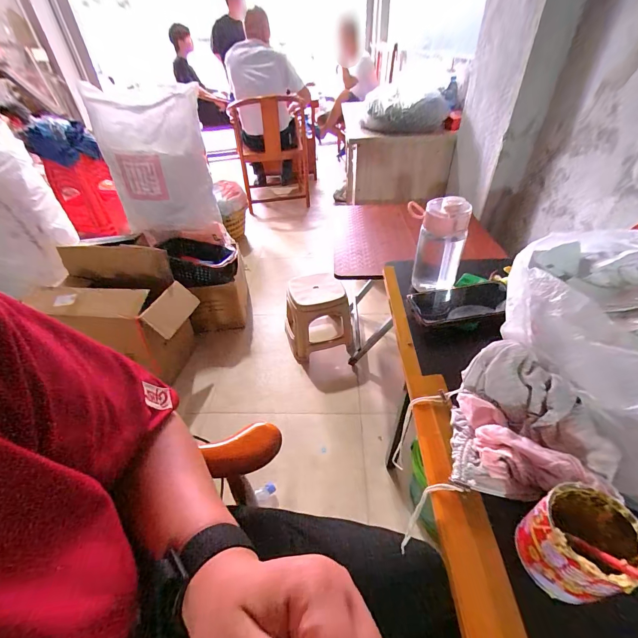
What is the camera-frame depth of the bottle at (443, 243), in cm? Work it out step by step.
Edges: (440, 197), (440, 290)
True span across the line of sight ≈ 15.1 cm
Span in the image = 290 − 197 = 93 px
Focal length ≈ 320 px
Depth = focal length × true span / span in the image = 320 × 15.1 / 93 = 52.0 cm
